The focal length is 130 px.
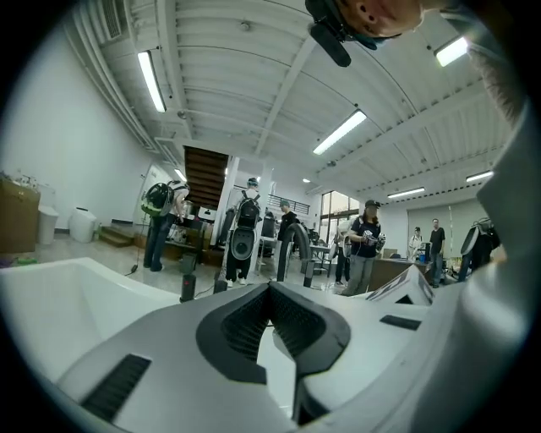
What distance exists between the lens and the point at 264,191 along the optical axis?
2957mm

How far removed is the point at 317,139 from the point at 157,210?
292.5 cm

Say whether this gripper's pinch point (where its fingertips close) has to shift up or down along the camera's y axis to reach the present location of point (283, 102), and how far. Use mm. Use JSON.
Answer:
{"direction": "up", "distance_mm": 1860}

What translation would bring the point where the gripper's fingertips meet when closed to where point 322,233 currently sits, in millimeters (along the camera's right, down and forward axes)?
(2206, 715, 5156)

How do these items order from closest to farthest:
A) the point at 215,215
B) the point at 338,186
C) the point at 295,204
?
the point at 215,215 → the point at 338,186 → the point at 295,204

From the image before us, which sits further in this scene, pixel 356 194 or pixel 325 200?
pixel 325 200

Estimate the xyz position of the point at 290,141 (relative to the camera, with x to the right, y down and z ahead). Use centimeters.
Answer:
(41.5, -162.0, 252.7)

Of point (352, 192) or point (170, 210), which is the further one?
point (352, 192)

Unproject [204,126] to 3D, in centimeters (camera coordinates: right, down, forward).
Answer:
(-145.4, -197.3, 227.8)

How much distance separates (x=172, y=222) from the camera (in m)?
1.49

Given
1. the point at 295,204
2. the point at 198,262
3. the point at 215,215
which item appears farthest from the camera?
the point at 295,204

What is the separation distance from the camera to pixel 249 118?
205.1 cm

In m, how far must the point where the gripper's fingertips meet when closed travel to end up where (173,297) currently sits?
0.43

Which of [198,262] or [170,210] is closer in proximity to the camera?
[170,210]

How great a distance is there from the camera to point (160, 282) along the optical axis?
1.15 m

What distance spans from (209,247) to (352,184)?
449.8 cm

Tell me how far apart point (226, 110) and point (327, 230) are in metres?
5.24

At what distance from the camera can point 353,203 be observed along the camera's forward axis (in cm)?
484.3

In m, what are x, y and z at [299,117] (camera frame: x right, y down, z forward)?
(0.495, -1.715, 1.878)

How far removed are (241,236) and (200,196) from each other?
326.9cm

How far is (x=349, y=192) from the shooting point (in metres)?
3.95

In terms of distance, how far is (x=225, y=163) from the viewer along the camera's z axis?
10.917 ft

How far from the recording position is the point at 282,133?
7.624 feet

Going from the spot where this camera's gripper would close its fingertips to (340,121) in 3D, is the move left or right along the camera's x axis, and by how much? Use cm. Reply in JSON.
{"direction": "right", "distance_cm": 116.9}

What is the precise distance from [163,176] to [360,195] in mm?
7174

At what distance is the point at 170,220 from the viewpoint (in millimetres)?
1451

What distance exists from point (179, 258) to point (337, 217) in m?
5.62
